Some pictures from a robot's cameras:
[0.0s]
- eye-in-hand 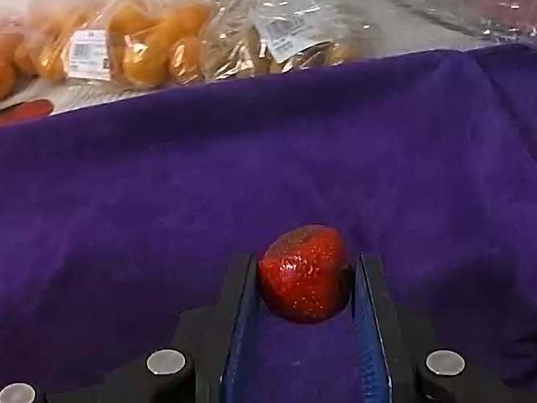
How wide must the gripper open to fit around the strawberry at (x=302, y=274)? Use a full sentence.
Side to side, the width of the strawberry at (x=302, y=274) is about 0.02 m.
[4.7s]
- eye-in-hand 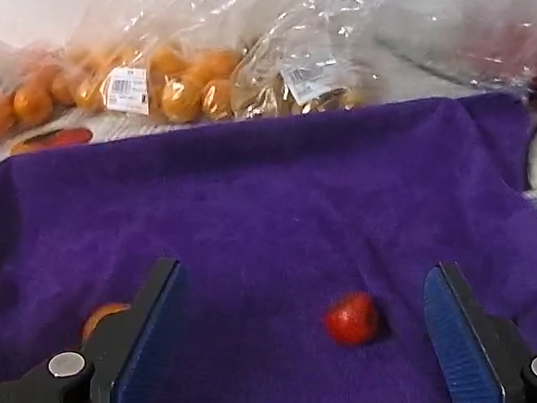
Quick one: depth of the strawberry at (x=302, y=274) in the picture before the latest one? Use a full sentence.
Looking through the camera, the strawberry at (x=302, y=274) in the picture before the latest one is about 0.11 m away.
